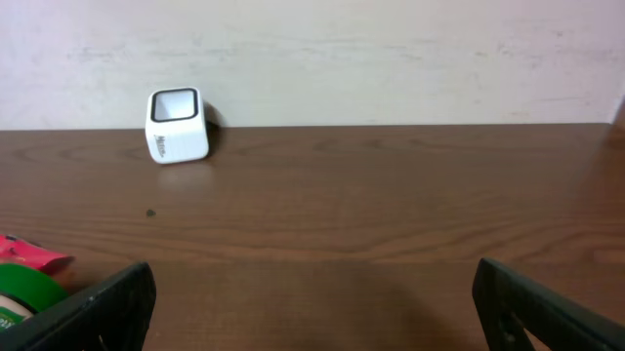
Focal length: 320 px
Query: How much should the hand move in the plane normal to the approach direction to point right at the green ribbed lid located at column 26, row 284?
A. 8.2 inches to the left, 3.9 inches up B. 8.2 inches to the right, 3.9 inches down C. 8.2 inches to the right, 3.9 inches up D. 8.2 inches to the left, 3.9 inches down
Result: D
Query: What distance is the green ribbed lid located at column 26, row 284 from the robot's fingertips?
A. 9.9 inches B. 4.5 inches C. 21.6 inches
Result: A
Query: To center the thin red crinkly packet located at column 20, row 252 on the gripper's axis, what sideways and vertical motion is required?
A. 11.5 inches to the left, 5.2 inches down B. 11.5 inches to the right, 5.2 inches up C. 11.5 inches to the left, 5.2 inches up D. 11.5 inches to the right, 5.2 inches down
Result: A
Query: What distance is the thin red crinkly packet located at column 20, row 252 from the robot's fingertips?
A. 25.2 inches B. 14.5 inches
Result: B
